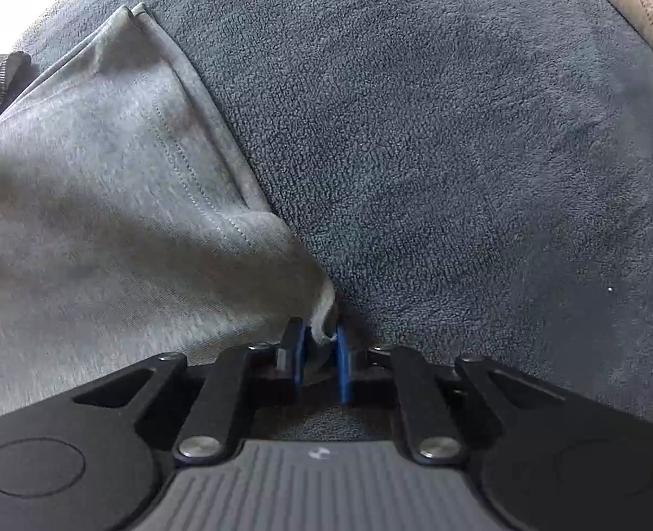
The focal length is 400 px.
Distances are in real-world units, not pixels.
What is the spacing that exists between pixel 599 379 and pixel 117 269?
0.215 meters

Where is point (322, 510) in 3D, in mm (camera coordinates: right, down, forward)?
(0, 34, 49)

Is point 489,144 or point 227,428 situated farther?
point 489,144

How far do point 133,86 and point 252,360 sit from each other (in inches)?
7.13

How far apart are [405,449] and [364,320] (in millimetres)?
98

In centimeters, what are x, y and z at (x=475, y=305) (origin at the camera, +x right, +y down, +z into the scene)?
(5.9, 1.6, 15.4)

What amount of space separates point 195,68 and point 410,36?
0.380ft

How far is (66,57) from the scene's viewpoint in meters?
0.199

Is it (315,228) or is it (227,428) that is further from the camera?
(315,228)

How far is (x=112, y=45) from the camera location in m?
0.197

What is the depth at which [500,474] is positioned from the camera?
52 mm

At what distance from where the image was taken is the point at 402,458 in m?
0.059

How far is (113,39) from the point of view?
0.198 metres

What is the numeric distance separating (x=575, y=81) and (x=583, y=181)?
0.057m

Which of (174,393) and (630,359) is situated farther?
(630,359)

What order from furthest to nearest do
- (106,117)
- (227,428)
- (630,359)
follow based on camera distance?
(106,117)
(630,359)
(227,428)

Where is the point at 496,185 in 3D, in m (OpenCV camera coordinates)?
(0.073, -0.034, 0.161)

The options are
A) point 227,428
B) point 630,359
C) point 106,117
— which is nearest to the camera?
point 227,428

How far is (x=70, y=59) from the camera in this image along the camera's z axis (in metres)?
0.199

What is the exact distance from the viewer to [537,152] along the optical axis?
0.527 feet

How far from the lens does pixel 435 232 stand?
0.531 feet

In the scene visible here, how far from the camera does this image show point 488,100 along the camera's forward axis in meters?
0.169

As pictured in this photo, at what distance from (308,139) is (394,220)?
54mm
